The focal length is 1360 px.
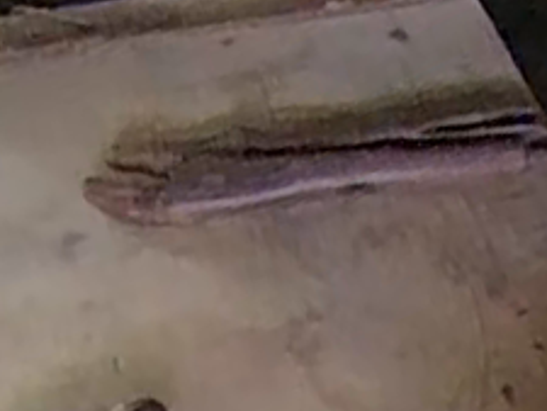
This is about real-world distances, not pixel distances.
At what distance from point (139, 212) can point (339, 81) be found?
0.143 meters

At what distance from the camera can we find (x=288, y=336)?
0.575 m

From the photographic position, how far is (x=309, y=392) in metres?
0.552

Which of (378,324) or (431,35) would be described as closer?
(378,324)

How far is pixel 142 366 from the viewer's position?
1.874ft

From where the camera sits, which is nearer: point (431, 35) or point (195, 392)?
point (195, 392)

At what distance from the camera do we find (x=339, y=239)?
617mm

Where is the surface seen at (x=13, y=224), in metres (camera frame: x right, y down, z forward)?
(-0.119, 0.009, 0.652)

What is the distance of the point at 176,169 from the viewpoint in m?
0.655

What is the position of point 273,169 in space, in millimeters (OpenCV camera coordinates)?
(0, -17, 648)

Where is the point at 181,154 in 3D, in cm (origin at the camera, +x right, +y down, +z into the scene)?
(-4.4, -2.5, 66.4)

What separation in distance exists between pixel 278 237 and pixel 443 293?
85mm

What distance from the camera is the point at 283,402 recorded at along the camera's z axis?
54.9 cm

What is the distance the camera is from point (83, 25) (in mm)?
798

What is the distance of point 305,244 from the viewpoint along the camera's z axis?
2.033 feet

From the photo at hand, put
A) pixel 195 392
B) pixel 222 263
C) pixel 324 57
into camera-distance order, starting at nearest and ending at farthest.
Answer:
pixel 195 392 < pixel 222 263 < pixel 324 57

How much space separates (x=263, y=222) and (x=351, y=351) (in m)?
0.091

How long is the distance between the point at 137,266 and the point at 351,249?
9.5 cm

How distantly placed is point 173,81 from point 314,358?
0.730 ft

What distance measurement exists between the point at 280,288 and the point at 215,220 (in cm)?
5.5

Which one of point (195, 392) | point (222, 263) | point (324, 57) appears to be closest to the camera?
point (195, 392)

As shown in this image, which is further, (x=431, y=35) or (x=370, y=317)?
(x=431, y=35)

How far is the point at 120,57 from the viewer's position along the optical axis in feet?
2.492
